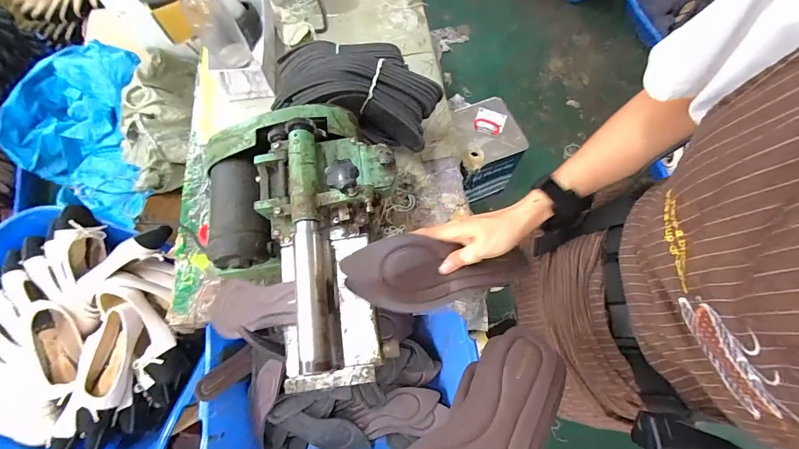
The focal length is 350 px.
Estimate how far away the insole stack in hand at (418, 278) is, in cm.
42.6
